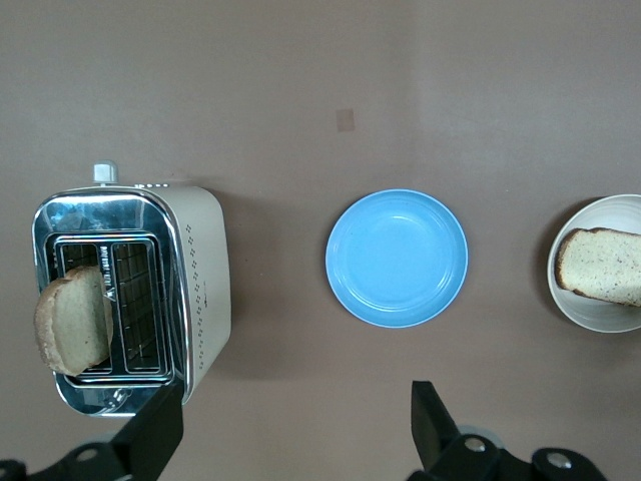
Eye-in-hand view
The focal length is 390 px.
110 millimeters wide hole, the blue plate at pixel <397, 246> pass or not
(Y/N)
N.

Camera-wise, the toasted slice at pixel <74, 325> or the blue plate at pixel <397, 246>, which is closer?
The toasted slice.

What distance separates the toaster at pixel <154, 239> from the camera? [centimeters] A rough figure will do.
Maybe 38 centimeters.

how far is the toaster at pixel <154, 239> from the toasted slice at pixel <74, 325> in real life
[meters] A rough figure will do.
0.11 meters

